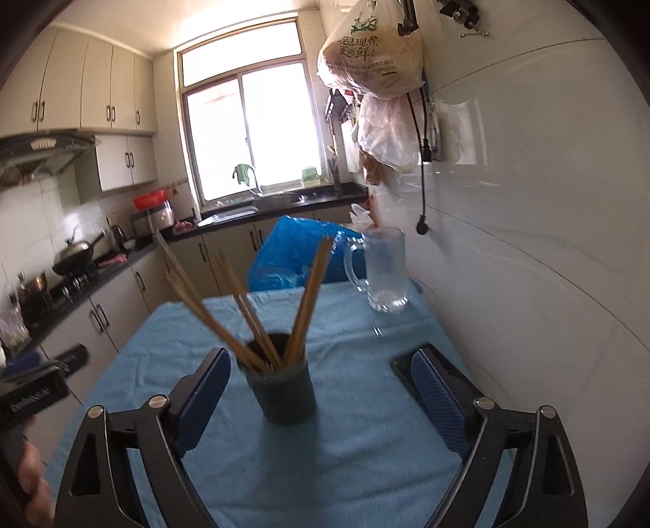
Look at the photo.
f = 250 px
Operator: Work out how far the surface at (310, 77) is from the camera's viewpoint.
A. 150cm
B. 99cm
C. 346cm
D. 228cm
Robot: A
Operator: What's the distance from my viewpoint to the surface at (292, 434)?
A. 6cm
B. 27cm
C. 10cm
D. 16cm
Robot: B
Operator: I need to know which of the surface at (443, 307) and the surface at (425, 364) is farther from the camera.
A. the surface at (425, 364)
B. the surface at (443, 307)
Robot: B
